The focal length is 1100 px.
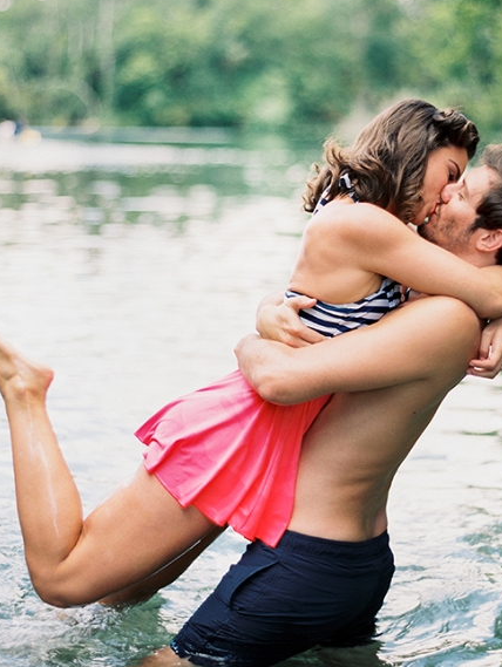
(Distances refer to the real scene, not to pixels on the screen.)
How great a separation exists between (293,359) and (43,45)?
2990 inches

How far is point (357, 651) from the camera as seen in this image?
12.5 feet

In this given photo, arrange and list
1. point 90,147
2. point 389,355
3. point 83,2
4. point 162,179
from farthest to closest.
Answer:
1. point 83,2
2. point 90,147
3. point 162,179
4. point 389,355

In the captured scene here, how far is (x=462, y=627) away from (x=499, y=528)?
40.2 inches

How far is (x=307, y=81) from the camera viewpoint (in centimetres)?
7898

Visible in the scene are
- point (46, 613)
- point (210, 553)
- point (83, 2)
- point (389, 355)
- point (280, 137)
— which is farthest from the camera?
point (83, 2)

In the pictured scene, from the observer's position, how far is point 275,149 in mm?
47890

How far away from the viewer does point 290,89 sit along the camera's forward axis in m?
78.3

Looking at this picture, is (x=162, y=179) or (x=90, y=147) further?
(x=90, y=147)

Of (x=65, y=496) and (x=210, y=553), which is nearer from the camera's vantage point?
(x=65, y=496)

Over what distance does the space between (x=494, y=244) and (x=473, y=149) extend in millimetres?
311

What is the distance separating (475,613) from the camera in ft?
13.8

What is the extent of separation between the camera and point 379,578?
3.34 m

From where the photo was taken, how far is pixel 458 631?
4082mm

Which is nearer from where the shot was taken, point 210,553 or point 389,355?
point 389,355

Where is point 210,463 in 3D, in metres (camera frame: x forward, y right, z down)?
(3.18, -0.12, 0.37)

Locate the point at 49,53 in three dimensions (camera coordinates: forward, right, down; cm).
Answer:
(7500, -1372, -1911)

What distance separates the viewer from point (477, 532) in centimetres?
500

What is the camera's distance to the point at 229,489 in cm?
319

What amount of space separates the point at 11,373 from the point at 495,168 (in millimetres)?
1606

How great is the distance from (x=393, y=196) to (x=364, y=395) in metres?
0.58

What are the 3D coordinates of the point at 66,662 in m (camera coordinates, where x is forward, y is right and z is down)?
(3.62, -0.60, 1.07)

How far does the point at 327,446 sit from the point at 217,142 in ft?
177
